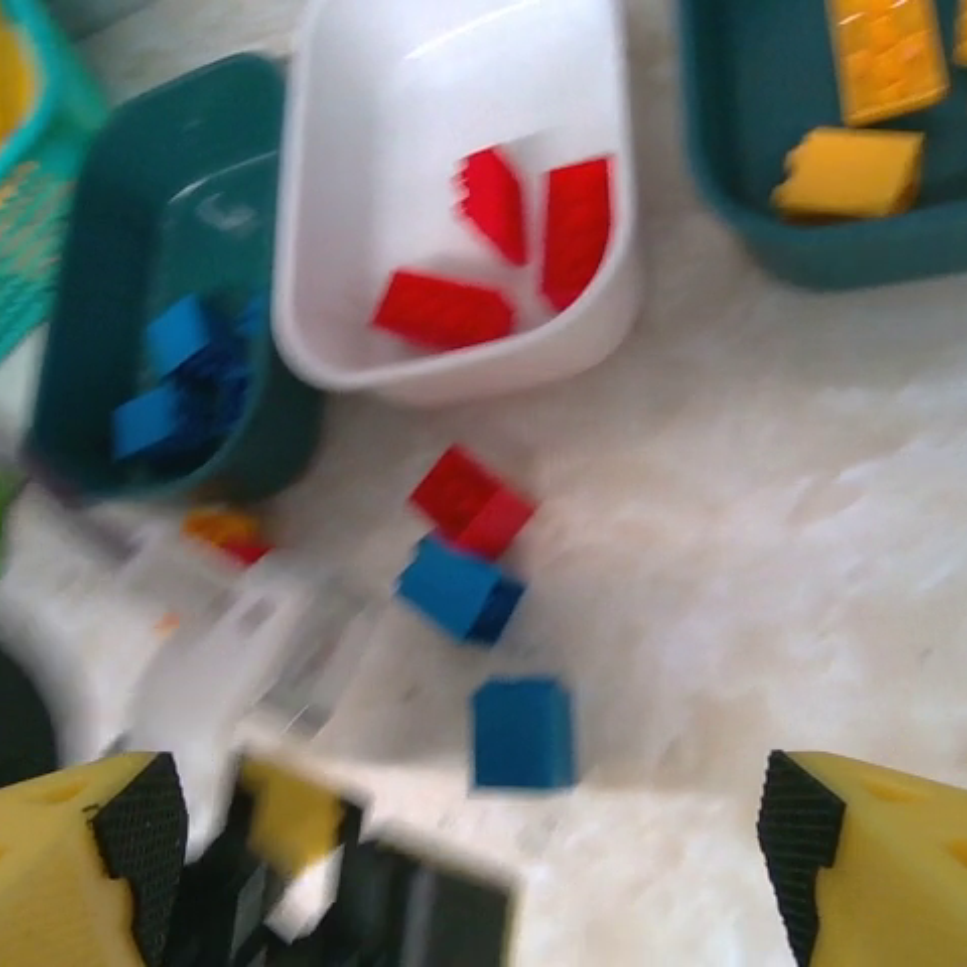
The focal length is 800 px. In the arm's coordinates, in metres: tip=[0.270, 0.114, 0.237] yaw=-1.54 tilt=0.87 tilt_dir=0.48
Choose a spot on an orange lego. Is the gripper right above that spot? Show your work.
Orange lego: at (887, 49)
Going straight down, the gripper lands at: (762, 757)
Error right in the image ≈ 0.081 m
Error up in the image ≈ 0.261 m
Image right, in the arm's axes = (cos(yaw), sin(yaw)) = (cos(-1.54), sin(-1.54)) = (0.031, -1.000)
Image up, in the arm's axes = (-sin(yaw), cos(yaw)) = (1.000, 0.031)
Move = error right × image right + error up × image up = 0.081 × (0.031, -1.000) + 0.261 × (1.000, 0.031) = (0.264, -0.073) m
Target = tip + move = (0.270, 0.114) + (0.264, -0.073) = (0.534, 0.041) m
Length of the move = √(0.264² + (-0.073)²) = 0.274 m
Lined up (within 0.02 m)? 0.274 ≥ 0.02, so no
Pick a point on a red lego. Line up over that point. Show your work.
Red lego: at (476, 512)
Going straight down, the gripper lands at: (762, 757)
Error right in the image ≈ -0.093 m
Error up in the image ≈ 0.095 m
Image right, in the arm's axes = (cos(yaw), sin(yaw)) = (cos(-1.54), sin(-1.54)) = (0.031, -1.000)
Image up, in the arm's axes = (-sin(yaw), cos(yaw)) = (1.000, 0.031)
Move = error right × image right + error up × image up = -0.093 × (0.031, -1.000) + 0.095 × (1.000, 0.031) = (0.092, 0.096) m
Target = tip + move = (0.270, 0.114) + (0.092, 0.096) = (0.362, 0.210) m
Length of the move = √(0.092² + 0.096²) = 0.133 m
Lined up already (within 0.02 m)? 0.133 ≥ 0.02, so no
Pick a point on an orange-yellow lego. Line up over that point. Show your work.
Orange-yellow lego: at (843, 172)
Going straight down, the gripper lands at: (762, 757)
Error right in the image ≈ 0.057 m
Error up in the image ≈ 0.205 m
Image right, in the arm's axes = (cos(yaw), sin(yaw)) = (cos(-1.54), sin(-1.54)) = (0.031, -1.000)
Image up, in the arm's axes = (-sin(yaw), cos(yaw)) = (1.000, 0.031)
Move = error right × image right + error up × image up = 0.057 × (0.031, -1.000) + 0.205 × (1.000, 0.031) = (0.207, -0.051) m
Target = tip + move = (0.270, 0.114) + (0.207, -0.051) = (0.477, 0.063) m
Length of the move = √(0.207² + (-0.051)²) = 0.213 m
Lined up already (within 0.02 m)? 0.213 ≥ 0.02, so no
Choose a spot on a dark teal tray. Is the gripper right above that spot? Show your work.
Dark teal tray: at (758, 75)
Going straight down, the gripper lands at: (762, 757)
Error right in the image ≈ 0.033 m
Error up in the image ≈ 0.286 m
Image right, in the arm's axes = (cos(yaw), sin(yaw)) = (cos(-1.54), sin(-1.54)) = (0.031, -1.000)
Image up, in the arm's axes = (-sin(yaw), cos(yaw)) = (1.000, 0.031)
Move = error right × image right + error up × image up = 0.033 × (0.031, -1.000) + 0.286 × (1.000, 0.031) = (0.287, -0.024) m
Target = tip + move = (0.270, 0.114) + (0.287, -0.024) = (0.557, 0.090) m
Length of the move = √(0.287² + (-0.024)²) = 0.288 m
Lined up (within 0.02 m)? 0.288 ≥ 0.02, so no
